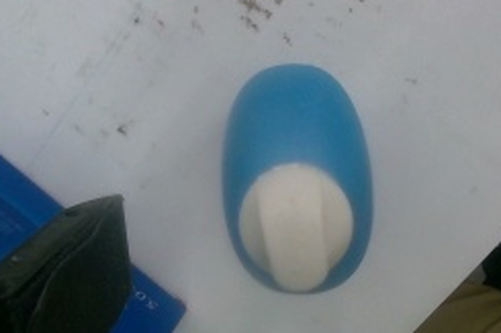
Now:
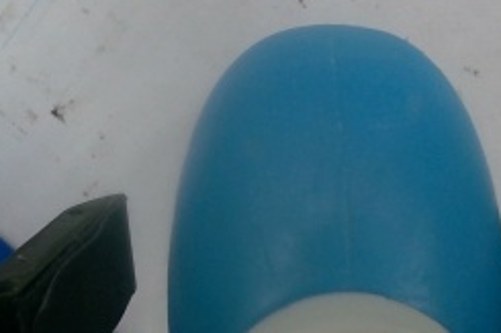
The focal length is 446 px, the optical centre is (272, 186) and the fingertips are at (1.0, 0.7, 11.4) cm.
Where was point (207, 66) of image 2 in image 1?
[225, 90]
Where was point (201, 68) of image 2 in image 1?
[221, 92]
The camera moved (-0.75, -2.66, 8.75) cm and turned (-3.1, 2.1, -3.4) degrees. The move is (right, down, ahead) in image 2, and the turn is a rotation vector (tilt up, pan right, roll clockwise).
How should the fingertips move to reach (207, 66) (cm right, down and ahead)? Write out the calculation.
Same point in image 1: (225, 90)
Lens distortion: small
Corrected for the turn = (225, 90) rotated by (3.1, -2.1, 3.4) degrees = (214, 61)
Parallax in x = 214 - 207 = 7 px, too small to triangulate
Depth ≈ 21.6 cm
Right of the camera = (x - centre x) · depth / focal length = (207 - 272) · 21.6 / 446 = -3.1 cm
Down from the camera = (y - centre y) · depth / focal length = (66 - 186) · 21.6 / 446 = -5.8 cm
From the fingertips = (right, down, depth) - fingertips = (-3.1, -5.8, 21.6) - (1.0, 0.7, 11.4) = (-4.1, -6.5, 10.2) cm
Between the fingers? no
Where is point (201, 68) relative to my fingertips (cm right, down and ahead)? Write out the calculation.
Same point in image 1: (221, 92)
Lens distortion: small
Corrected for the turn = (221, 92) rotated by (3.1, -2.1, 3.4) degrees = (210, 63)
Parallax in x = 210 - 201 = 9 px, too small to triangulate
Depth ≈ 21.6 cm
Right of the camera = (x - centre x) · depth / focal length = (201 - 272) · 21.6 / 446 = -3.4 cm
Down from the camera = (y - centre y) · depth / focal length = (68 - 186) · 21.6 / 446 = -5.7 cm
From the fingertips = (right, down, depth) - fingertips = (-3.4, -5.7, 21.6) - (1.0, 0.7, 11.4) = (-4.4, -6.4, 10.2) cm
Between the fingers? no
